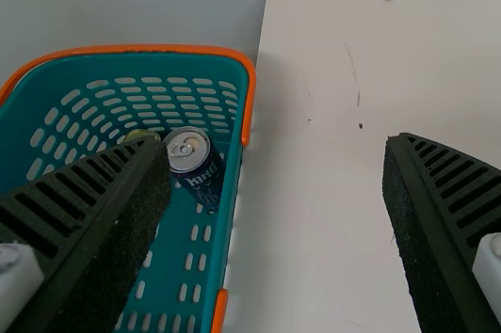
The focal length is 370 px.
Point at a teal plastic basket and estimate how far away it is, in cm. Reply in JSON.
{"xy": [24, 145], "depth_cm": 39.0}
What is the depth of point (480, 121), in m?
0.41
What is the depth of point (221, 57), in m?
0.41
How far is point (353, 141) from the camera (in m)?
0.40
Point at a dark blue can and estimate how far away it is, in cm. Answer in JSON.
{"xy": [200, 168], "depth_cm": 38.7}
